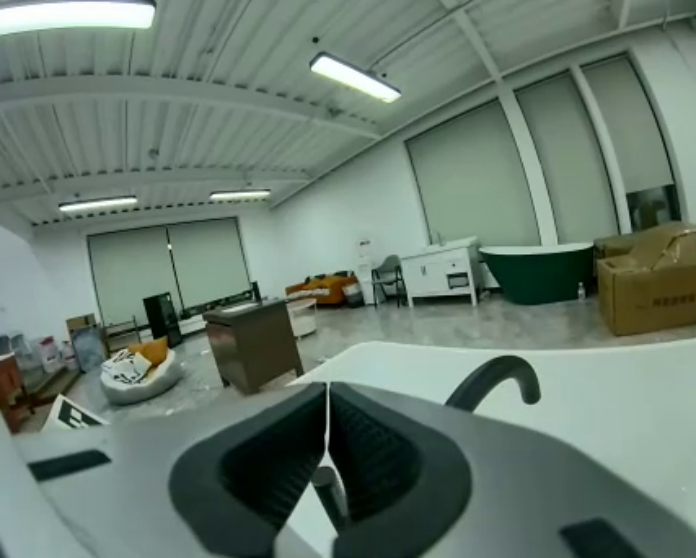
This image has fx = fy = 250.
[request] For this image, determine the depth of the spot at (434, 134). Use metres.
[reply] It's 3.36 meters away.
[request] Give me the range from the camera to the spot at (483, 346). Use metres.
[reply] About 1.97 meters from the camera.
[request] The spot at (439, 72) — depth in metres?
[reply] Roughly 2.42 meters from the viewpoint.
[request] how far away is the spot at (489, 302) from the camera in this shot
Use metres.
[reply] Close to 2.97 meters.
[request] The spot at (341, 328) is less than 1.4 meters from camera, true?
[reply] No
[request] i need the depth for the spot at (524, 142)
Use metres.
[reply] The depth is 2.57 meters.
